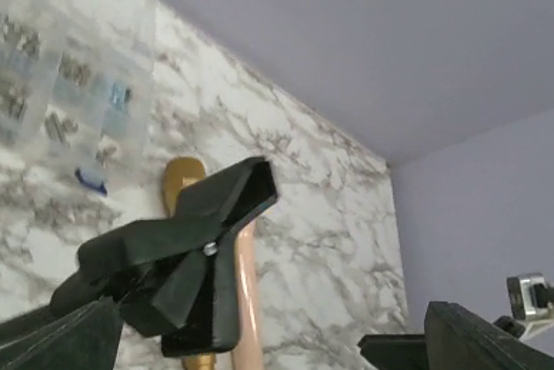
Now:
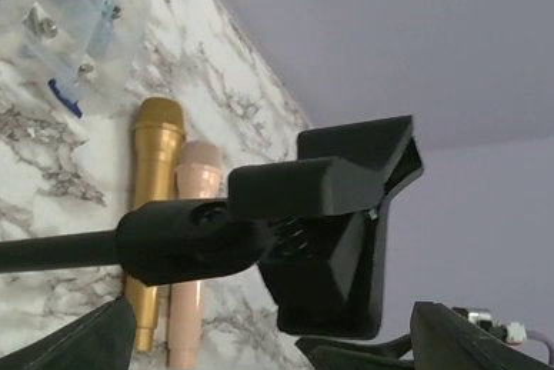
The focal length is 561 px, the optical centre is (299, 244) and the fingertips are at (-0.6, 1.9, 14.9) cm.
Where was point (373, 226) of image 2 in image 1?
[212, 261]
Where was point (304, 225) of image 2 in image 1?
[147, 270]
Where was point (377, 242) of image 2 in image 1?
[218, 273]
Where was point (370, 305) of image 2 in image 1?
[218, 324]
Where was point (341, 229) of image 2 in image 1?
[171, 271]
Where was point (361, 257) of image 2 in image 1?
[203, 289]
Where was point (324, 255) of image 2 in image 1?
[150, 296]
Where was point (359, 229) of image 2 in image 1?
[198, 266]
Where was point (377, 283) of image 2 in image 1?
[228, 305]
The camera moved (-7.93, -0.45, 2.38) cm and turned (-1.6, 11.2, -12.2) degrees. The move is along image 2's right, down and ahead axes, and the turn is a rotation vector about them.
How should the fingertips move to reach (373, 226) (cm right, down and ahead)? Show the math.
In image 1: (212, 261)
Lens distortion: small
Corrected for the turn = (212, 261) rotated by (1.6, -11.2, 12.2) degrees = (95, 214)
Disparity in x = 95 - 373 = -278 px
Pixels from centre = 95 - 299 = -204 px
Depth = (focal length * move right - pixels from centre * move ahead) / disparity = (561 * (-7.93) - (-204) * 2.38) / (-278) = (-4448.73 - (-485.52)) / (-278) = -3963.21 / (-278) = 14.3 cm
Right of the camera = (x - centre x) * depth / focal length = (373 - 299) * 14.3 / 561 = 1.9 cm
Down from the camera = (y - centre y) * depth / focal length = (226 - 244) * 14.3 / 561 = -0.5 cm
From the fingertips = (right, down, depth) - fingertips = (1.9, -0.5, 14.3) - (-0.6, 1.9, 14.9) = (2.5, -2.4, -0.6) cm
Is that point where the fingertips would close? no
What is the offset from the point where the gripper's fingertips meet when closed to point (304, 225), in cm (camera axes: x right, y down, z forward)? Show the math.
In image 1: (147, 270)
Lens distortion: small
Corrected for the turn = (147, 270) rotated by (1.6, -11.2, 12.2) degrees = (21, 208)
Disparity in x = 21 - 304 = -283 px
Pixels from centre = 21 - 299 = -278 px
Depth = (focal length * move right - pixels from centre * move ahead) / disparity = (561 * (-7.93) - (-278) * 2.38) / (-283) = (-4448.73 - (-661.64)) / (-283) = -3787.09 / (-283) = 13.4 cm
Right of the camera = (x - centre x) * depth / focal length = (304 - 299) * 13.4 / 561 = 0.1 cm
Down from the camera = (y - centre y) * depth / focal length = (225 - 244) * 13.4 / 561 = -0.5 cm
From the fingertips = (right, down, depth) - fingertips = (0.1, -0.5, 13.4) - (-0.6, 1.9, 14.9) = (0.7, -2.4, -1.5) cm
Is that point where the fingertips would close? no
